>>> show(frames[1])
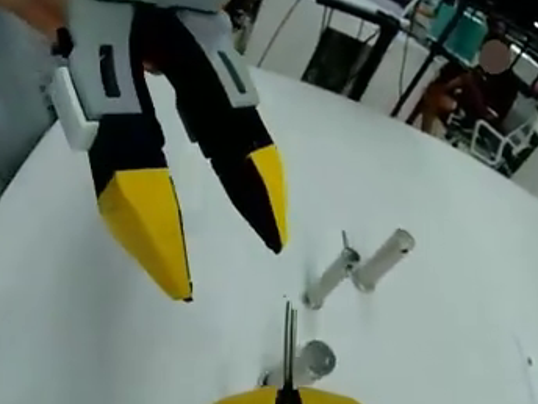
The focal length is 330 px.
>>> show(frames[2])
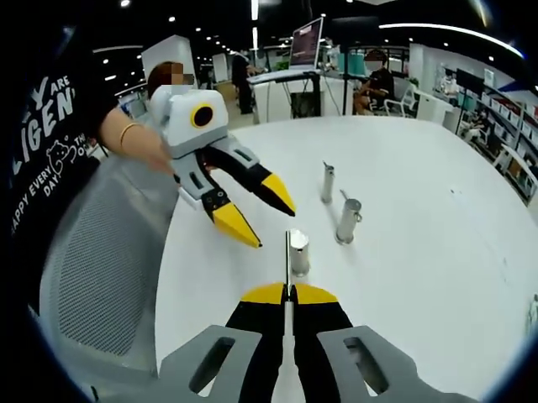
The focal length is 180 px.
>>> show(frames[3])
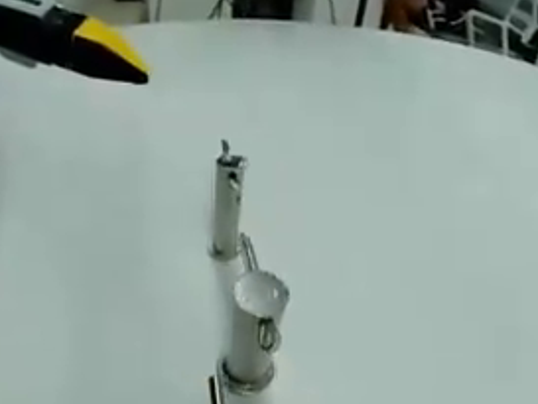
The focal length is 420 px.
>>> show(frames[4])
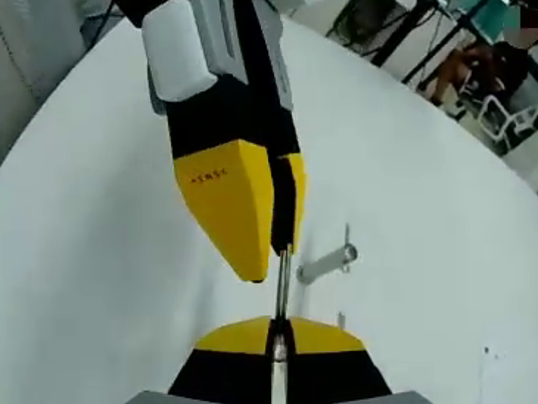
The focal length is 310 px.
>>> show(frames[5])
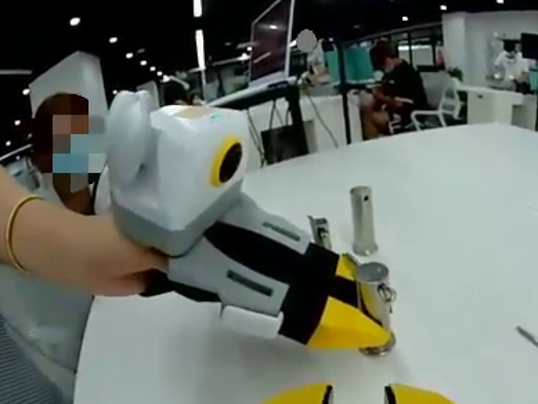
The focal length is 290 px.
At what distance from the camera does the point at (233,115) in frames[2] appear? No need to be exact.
3369 millimetres.

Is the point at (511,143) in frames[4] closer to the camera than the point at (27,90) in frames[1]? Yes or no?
No.

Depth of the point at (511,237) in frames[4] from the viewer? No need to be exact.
492 millimetres.

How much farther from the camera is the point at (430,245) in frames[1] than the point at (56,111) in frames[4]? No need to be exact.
135 millimetres.

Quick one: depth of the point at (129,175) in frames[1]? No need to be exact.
91 millimetres.

